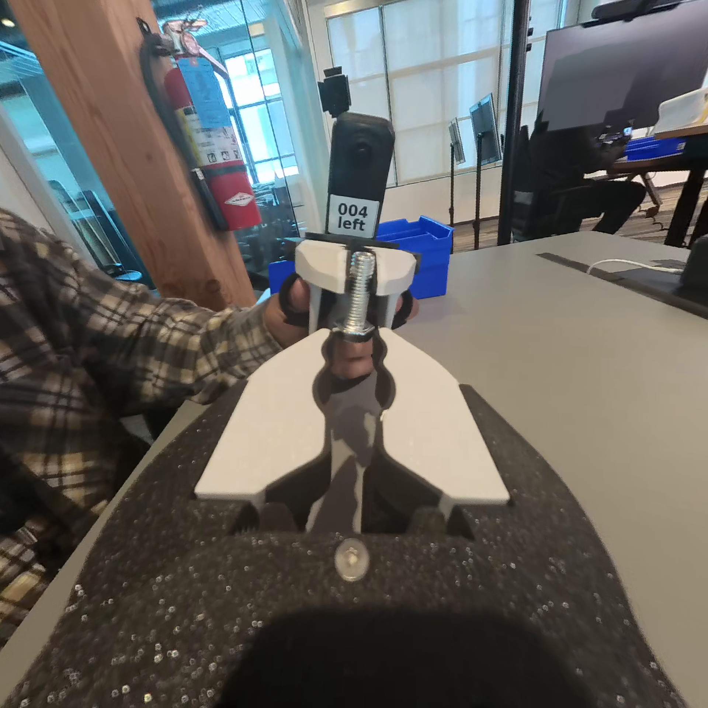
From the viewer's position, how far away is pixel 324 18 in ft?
11.692

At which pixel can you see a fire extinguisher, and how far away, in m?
[226,184], 0.668 m

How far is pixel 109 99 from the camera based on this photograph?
56.2 cm

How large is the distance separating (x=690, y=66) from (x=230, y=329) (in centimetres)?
513.4

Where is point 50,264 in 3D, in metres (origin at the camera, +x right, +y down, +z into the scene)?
(-0.338, -0.100, 0.331)

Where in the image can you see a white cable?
(621,260)

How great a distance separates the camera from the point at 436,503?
6.3 centimetres

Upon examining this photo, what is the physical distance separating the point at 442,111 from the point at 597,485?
17.489 feet

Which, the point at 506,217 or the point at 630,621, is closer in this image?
the point at 630,621

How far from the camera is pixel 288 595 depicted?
4.5cm

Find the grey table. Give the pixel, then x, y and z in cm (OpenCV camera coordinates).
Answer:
[535,344], at (20.0, -1.0, 32.7)

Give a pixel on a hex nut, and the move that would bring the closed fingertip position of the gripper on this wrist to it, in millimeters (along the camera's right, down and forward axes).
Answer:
(354, 332), offset (0, 0, -15)

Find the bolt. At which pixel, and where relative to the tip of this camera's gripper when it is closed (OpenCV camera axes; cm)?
(360,291), offset (0.2, -1.7, -1.9)

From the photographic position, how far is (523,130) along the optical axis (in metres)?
1.821

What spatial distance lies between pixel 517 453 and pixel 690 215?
2.820 m

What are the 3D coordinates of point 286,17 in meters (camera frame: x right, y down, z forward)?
(-0.625, -3.130, 2.760)

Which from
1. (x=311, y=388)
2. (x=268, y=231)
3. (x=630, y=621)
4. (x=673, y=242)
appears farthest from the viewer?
(x=268, y=231)

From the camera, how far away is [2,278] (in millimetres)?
285

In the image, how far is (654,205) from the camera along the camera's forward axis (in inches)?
139.04

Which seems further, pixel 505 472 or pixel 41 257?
pixel 41 257

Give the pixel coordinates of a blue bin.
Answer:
[422, 245]

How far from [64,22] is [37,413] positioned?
27.72 inches

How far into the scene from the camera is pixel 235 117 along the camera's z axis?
12.912 ft
